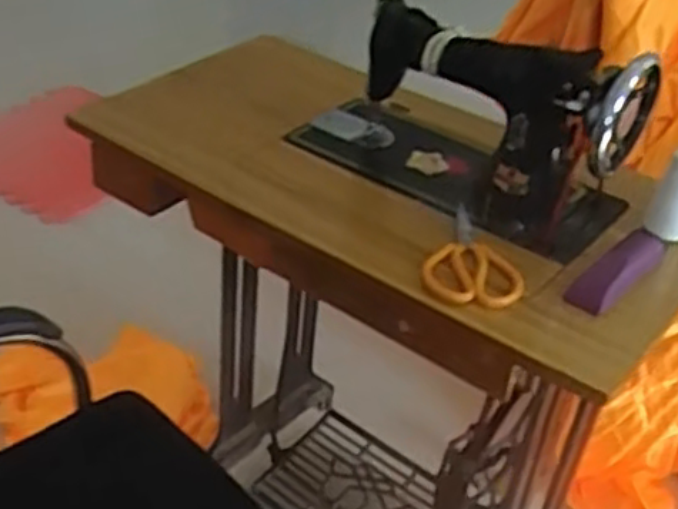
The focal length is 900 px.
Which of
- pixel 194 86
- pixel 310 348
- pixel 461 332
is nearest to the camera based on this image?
pixel 461 332

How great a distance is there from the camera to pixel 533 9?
174.4 cm

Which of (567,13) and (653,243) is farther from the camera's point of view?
(567,13)

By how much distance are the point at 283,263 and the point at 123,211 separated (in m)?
1.226

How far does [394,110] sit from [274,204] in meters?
0.217

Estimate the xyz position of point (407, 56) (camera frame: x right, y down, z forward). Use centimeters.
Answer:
(8.3, -24.7, 114.2)

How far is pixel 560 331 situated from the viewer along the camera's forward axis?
0.918m

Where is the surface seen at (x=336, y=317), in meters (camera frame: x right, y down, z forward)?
(-0.007, 0.112, 1.590)

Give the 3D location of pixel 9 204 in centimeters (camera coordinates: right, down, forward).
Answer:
(-88.5, -13.5, 233.5)

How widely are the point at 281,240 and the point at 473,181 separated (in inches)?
10.28

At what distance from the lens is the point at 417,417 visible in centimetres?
175.4

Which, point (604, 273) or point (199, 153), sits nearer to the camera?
point (604, 273)

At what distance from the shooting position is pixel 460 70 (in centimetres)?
106.4

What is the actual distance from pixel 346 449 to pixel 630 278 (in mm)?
777

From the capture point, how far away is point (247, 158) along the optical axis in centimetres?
119.1

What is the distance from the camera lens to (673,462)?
1.681 m

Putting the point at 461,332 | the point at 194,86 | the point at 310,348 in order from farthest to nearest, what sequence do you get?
the point at 310,348 > the point at 194,86 > the point at 461,332

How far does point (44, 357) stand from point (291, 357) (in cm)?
45.3

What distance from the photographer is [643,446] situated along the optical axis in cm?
164.5

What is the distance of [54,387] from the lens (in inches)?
63.00

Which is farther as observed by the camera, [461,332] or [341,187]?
[341,187]

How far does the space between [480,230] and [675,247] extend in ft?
0.723

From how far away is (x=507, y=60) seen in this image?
3.355ft
